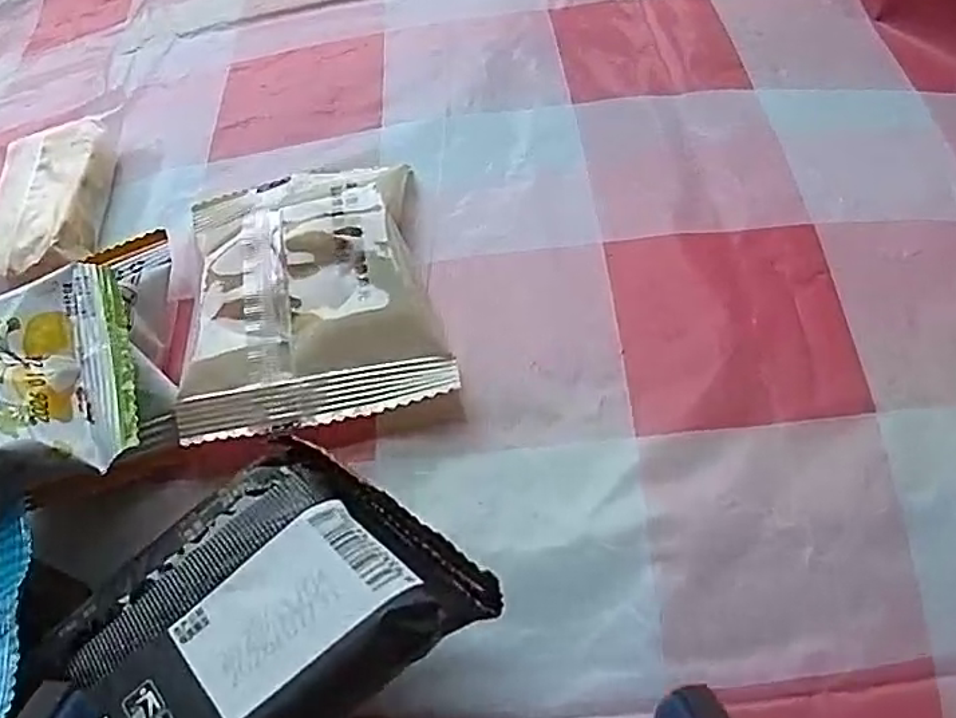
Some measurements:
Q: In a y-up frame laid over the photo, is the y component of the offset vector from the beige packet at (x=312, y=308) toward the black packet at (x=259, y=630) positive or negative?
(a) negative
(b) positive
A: (a) negative
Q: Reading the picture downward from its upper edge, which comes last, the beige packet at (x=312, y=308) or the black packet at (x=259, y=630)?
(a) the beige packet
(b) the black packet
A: (b) the black packet
